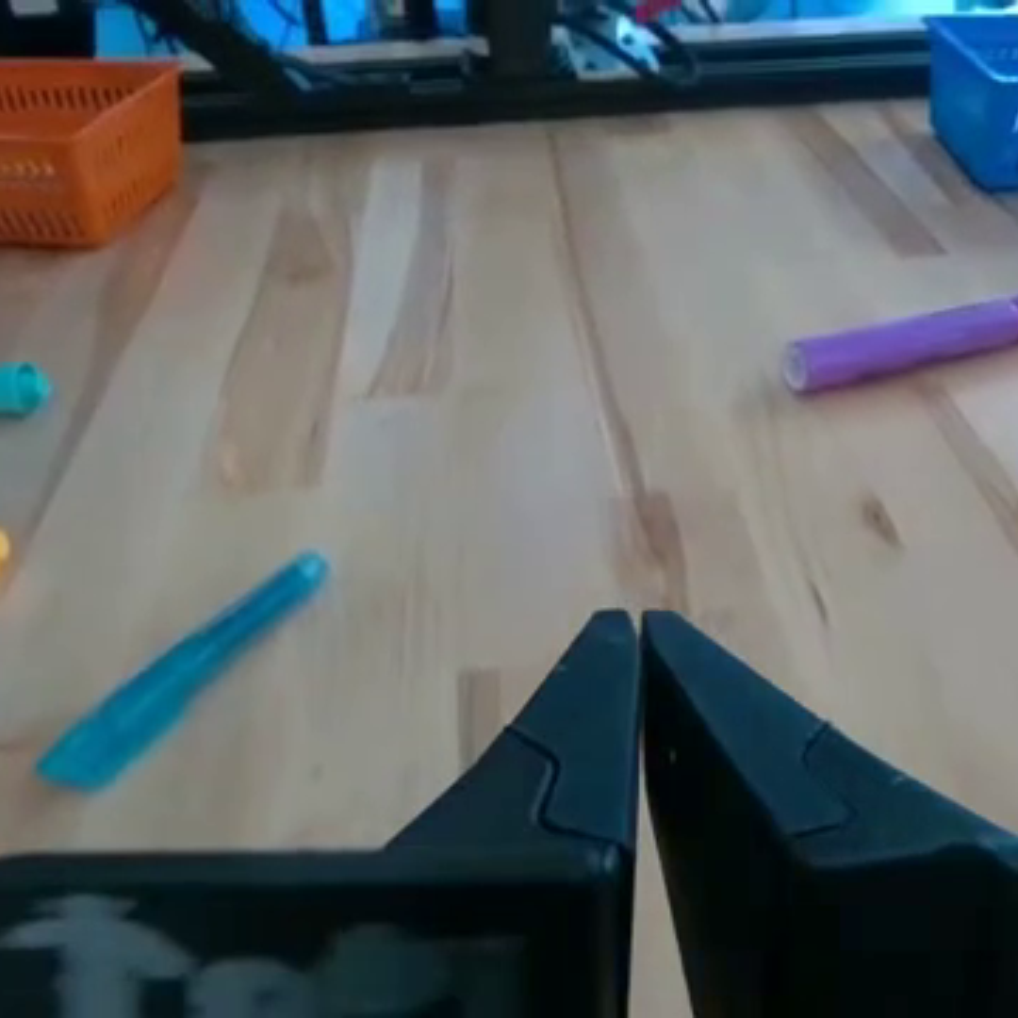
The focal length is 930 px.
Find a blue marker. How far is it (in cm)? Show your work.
Pixel: (131, 719)
Edge pixels: (60, 782), (313, 551)
Size in pixels = sqrt((313 - 60)^2 + (782 - 551)^2) = 343 px
Physical size ≈ 8.5 cm
Distance = focal length * physical size / size in pixels = 930 * 8.5 / 343 = 23.0 cm
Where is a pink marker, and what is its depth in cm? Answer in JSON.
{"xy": [872, 352], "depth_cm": 32.5}
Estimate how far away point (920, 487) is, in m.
0.291
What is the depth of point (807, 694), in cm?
23.2
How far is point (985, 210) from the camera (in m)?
0.442
